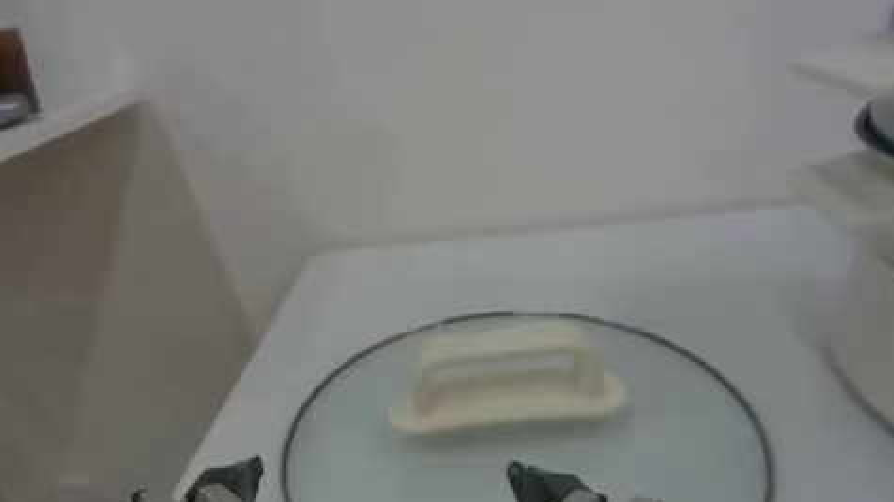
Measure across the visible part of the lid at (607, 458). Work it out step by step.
Actual span ≈ 28.8 cm
Endpoints: (316, 391), (771, 497)
Span in the image = √((771 − 316)² + (497 − 391)²) = 467 px
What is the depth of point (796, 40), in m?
0.536
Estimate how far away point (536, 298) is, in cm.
52.7
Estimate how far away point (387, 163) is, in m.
0.654
